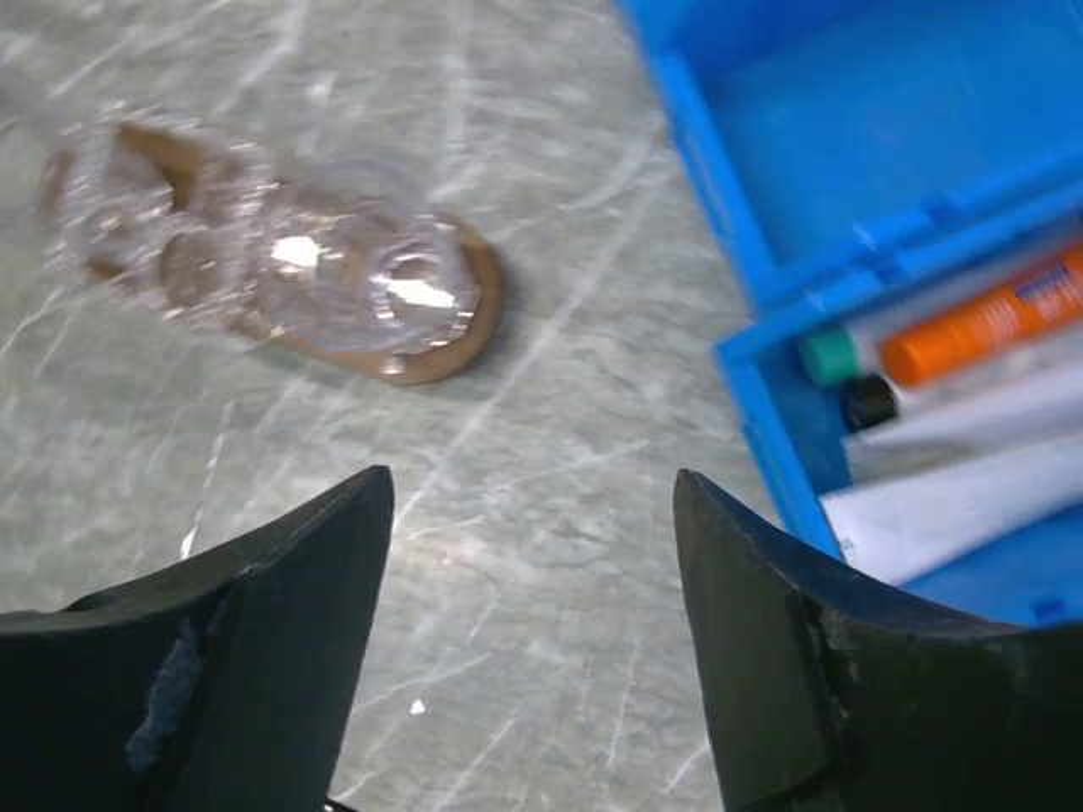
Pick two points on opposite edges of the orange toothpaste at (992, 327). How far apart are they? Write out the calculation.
Real size ≈ 2.9 cm
Edges: (977, 296), (1003, 351)
Size in the image = √((1003 - 977)² + (351 - 296)²) = 61 px
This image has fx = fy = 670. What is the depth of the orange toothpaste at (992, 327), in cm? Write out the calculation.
Distance = focal length · real size / size in the image = 670 · 2.9 / 61 = 31.9 cm
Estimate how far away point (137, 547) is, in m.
0.424
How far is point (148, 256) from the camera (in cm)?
31.4
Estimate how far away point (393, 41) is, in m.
0.411
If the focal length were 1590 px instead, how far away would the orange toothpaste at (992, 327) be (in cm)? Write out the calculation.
Distance = focal length · real size / size in the image = 1590 · 2.9 / 61 = 75.6 cm
